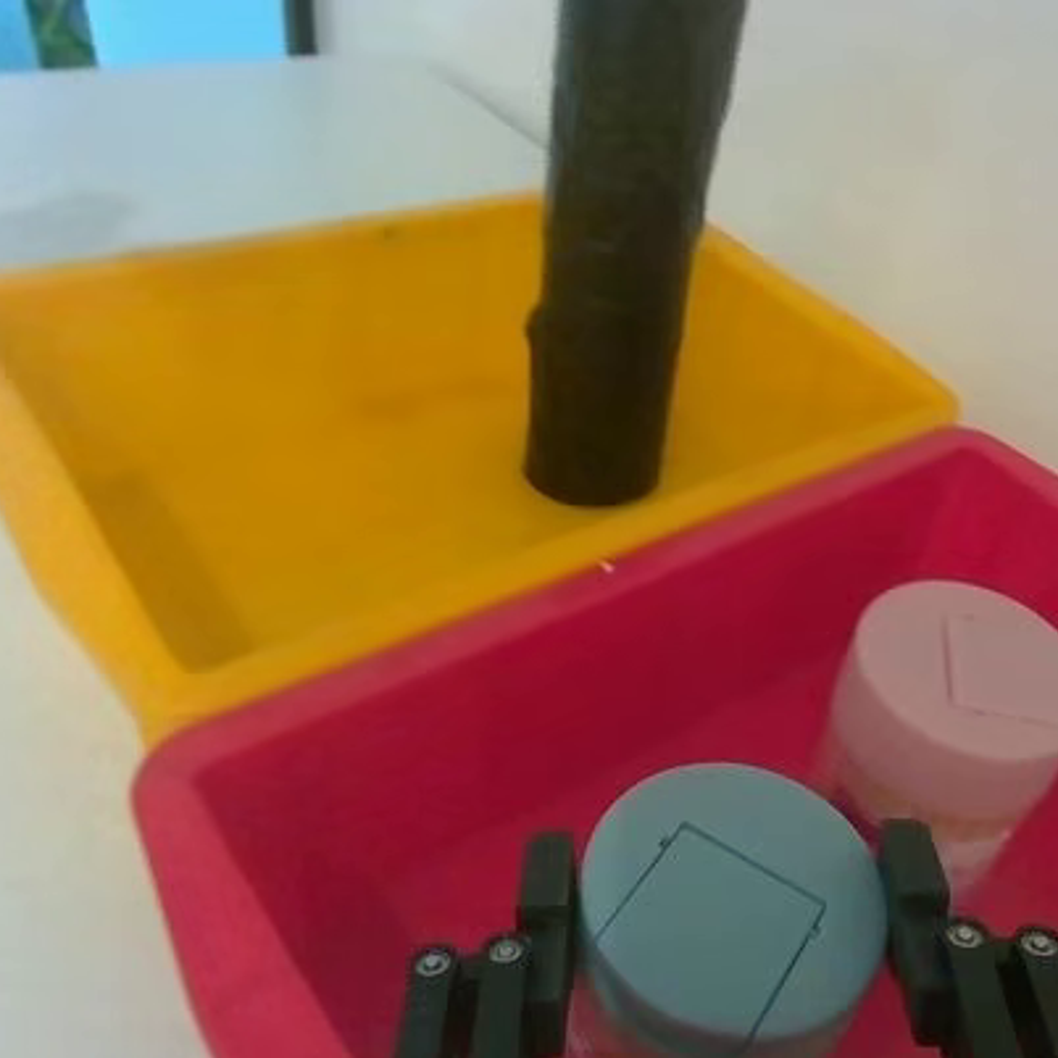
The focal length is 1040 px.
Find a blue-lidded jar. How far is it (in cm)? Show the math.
Pixel: (719, 919)
Endpoints: (582, 917), (885, 917)
Apparent size = 885 - 582 = 303 px
Real size ≈ 4.7 cm
Distance from the camera = focal length · real size / apparent size = 1040 · 4.7 / 303 = 16.1 cm
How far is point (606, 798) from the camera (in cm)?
27.5
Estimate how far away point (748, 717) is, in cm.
30.3
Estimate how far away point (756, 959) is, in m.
0.160
